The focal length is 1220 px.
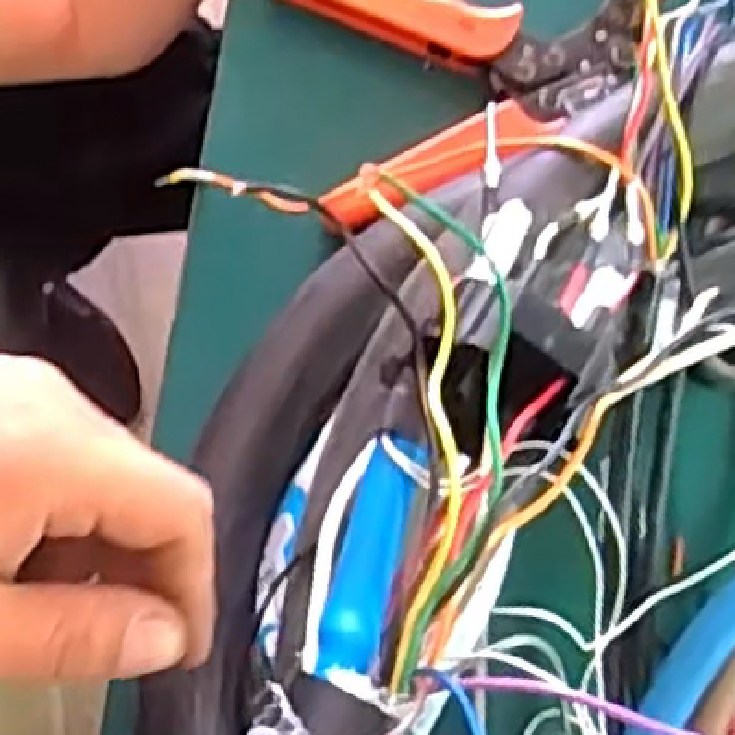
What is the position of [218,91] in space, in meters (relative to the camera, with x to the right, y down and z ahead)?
(-0.070, -0.129, 0.566)

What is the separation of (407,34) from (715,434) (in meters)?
0.22

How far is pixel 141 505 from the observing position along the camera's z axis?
0.27 m

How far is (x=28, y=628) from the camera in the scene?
26.4 centimetres

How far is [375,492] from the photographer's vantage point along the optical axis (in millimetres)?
359

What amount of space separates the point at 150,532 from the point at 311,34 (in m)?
0.34

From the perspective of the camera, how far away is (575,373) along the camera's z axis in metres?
0.36

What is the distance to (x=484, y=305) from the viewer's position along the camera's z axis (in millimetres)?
366

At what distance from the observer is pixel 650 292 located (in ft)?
1.53

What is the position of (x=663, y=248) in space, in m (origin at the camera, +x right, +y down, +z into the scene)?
(0.106, -0.043, 0.460)

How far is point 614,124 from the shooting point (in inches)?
18.02

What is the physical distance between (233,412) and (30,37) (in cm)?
23.8

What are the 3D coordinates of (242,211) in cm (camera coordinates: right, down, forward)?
(-5.3, -6.5, 51.0)

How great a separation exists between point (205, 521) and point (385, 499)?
0.08 meters

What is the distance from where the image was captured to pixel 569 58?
1.840 feet

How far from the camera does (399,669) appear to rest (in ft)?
1.08

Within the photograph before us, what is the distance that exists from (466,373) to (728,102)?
185 mm
